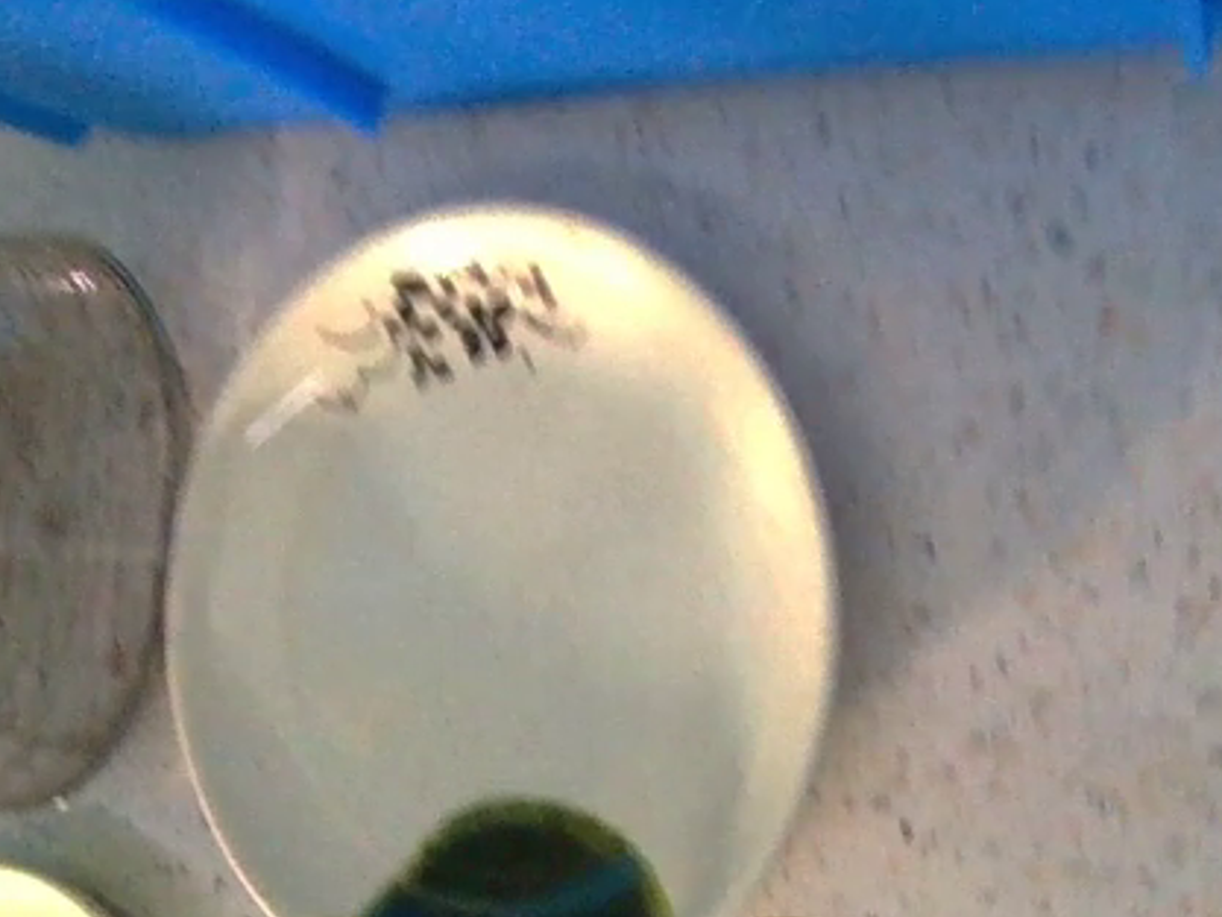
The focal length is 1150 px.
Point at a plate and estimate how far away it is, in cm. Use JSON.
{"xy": [502, 549], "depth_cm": 22.8}
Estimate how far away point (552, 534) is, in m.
0.222
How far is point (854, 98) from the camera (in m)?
0.194
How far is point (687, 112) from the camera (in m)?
0.211
